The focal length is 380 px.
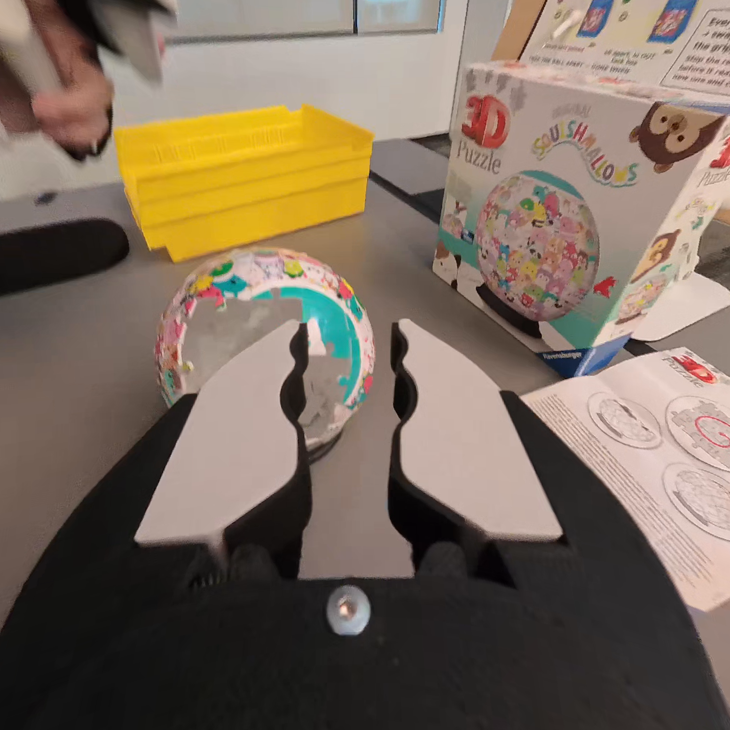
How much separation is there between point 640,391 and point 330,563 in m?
0.27

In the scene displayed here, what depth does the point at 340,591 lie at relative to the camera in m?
0.05

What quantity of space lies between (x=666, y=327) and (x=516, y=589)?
0.41 metres

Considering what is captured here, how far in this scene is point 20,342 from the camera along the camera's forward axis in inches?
13.27

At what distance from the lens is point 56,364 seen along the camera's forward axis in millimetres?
319

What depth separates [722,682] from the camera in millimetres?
190

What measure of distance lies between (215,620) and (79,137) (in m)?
0.29

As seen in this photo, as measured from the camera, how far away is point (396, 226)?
505 mm

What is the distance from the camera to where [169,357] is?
0.18 meters

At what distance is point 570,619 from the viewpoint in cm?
5.5

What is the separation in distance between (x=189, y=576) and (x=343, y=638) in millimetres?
26

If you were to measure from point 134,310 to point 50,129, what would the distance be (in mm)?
186

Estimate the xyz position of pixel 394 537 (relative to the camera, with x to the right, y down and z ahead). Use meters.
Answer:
(0.016, 0.100, 0.229)

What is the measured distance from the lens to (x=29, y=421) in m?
0.28

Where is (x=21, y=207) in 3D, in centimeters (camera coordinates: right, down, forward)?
(-51.4, -23.8, 53.8)

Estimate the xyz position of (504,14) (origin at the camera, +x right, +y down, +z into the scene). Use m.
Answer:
(0.953, -2.416, 2.508)

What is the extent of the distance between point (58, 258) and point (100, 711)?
1.664ft

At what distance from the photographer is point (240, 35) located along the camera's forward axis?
7.345ft
